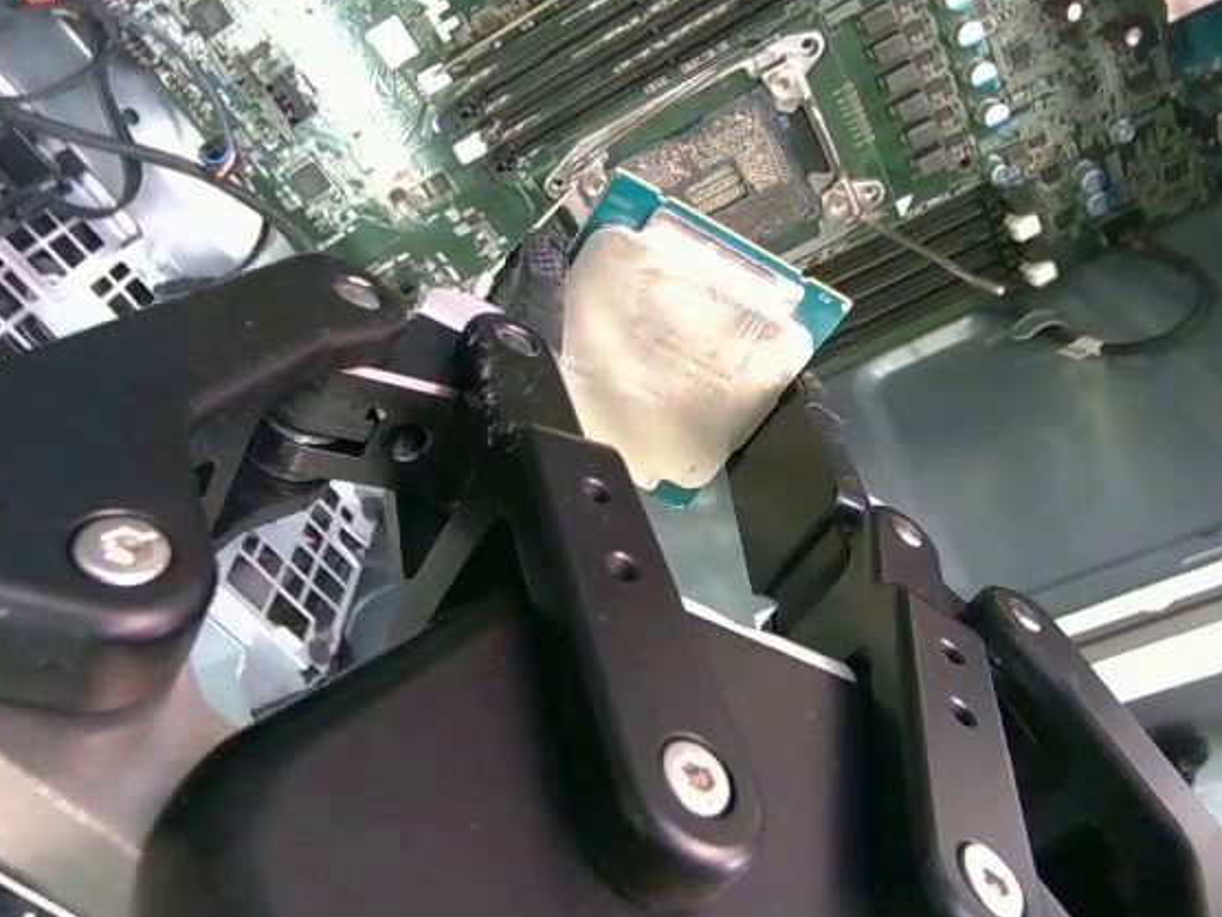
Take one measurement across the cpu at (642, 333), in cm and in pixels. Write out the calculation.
Physical size ~ 4.1 cm
Edges: (564, 288), (771, 408)
Size in pixels = sqrt((771 - 564)**2 + (408 - 288)**2) = 239 px
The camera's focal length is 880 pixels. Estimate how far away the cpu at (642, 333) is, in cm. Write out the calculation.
Depth = focal length * physical size / size in pixels = 880 * 4.1 / 239 = 15.1 cm
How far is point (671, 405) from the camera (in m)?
0.150
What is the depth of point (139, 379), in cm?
7.5
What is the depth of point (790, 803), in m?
0.072
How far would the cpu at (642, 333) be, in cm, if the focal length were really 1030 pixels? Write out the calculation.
Depth = focal length * physical size / size in pixels = 1030 * 4.1 / 239 = 17.7 cm
